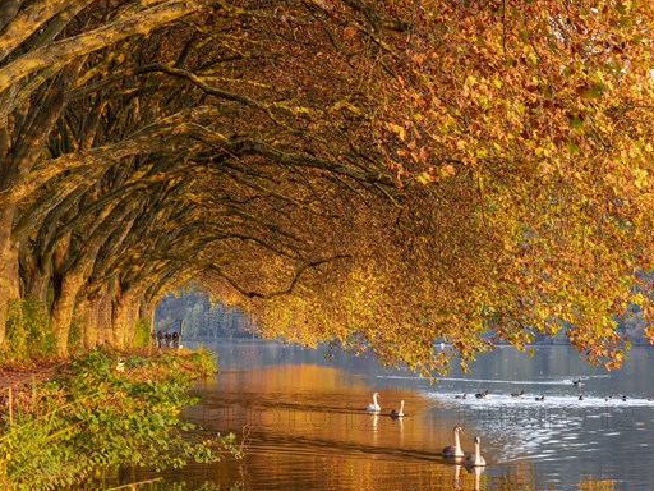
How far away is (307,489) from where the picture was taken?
2447 cm

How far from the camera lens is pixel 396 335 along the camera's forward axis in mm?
32118

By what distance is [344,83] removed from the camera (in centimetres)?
2351

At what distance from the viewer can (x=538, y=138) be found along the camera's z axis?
13648 mm

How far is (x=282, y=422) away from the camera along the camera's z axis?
135 feet

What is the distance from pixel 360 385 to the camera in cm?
7767

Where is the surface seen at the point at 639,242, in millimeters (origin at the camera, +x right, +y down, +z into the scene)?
(5003, -51, 18792)

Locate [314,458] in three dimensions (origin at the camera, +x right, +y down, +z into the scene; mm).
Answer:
(-313, 5480, 30223)

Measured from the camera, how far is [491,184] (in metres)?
20.2

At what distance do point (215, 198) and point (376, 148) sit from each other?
70.0ft

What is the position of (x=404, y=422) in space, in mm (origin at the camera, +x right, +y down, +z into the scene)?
(3017, 6907, 45794)

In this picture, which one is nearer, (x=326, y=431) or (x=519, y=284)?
(x=519, y=284)

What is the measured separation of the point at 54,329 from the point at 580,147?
26061 mm

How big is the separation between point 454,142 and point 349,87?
22.9 ft

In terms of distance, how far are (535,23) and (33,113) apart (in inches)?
703

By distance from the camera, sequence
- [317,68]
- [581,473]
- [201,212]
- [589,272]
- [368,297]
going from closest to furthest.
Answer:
[589,272], [317,68], [581,473], [368,297], [201,212]

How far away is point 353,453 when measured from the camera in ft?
106

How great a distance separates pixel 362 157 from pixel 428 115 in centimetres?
830

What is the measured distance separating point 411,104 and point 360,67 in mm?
4172

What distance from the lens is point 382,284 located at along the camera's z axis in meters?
31.9

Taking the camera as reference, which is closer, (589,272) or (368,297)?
(589,272)

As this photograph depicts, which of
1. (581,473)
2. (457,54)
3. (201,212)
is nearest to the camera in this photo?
(457,54)

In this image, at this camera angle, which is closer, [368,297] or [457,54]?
[457,54]
